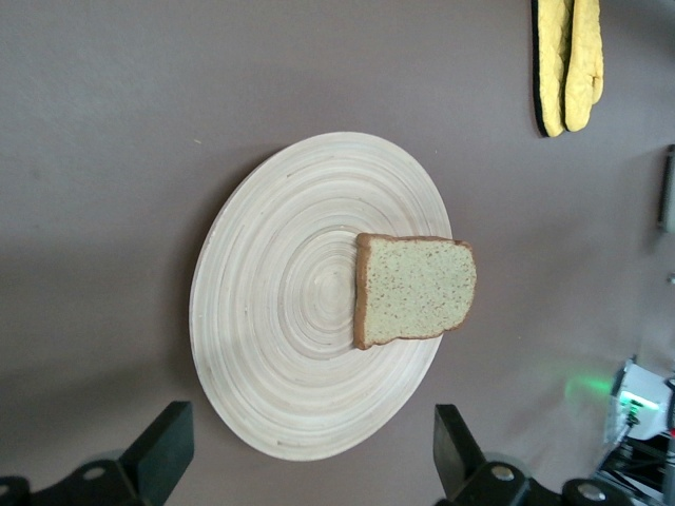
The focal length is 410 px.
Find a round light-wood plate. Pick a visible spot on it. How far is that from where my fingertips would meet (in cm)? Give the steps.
Where the fingertips would meet: pixel (315, 412), depth ≈ 16.4 cm
Round light-wood plate: pixel (285, 306), depth ≈ 35.9 cm
Ahead = object depth - fingertip depth = 35.9 - 16.4 = 19.5 cm
Right of the fingertips ≈ -3.8 cm
Down from the fingertips ≈ -2.0 cm
Total distance = √(ahead² + right² + down²) = √(19.5² + (-3.8)² + (-2.0)²) = 20.0 cm
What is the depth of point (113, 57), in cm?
25.6
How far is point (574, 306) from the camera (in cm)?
81.8
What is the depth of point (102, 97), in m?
0.255
